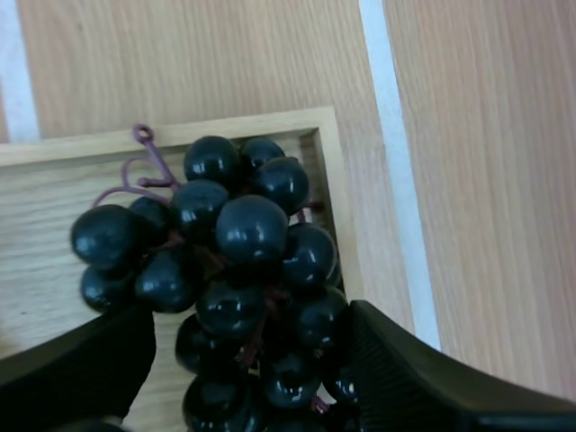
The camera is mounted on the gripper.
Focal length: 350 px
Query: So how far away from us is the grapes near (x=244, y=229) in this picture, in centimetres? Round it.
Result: About 9cm
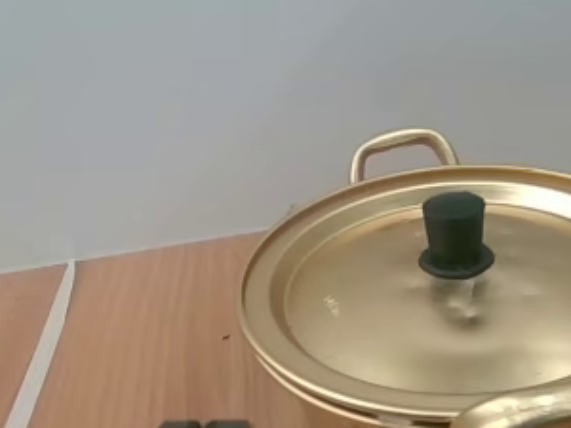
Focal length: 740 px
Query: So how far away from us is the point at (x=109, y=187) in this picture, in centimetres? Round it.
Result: About 49cm
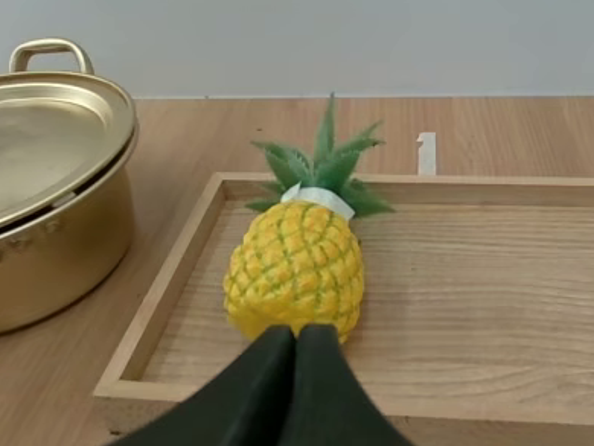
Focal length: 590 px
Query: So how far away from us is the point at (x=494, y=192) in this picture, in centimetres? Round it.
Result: About 33cm
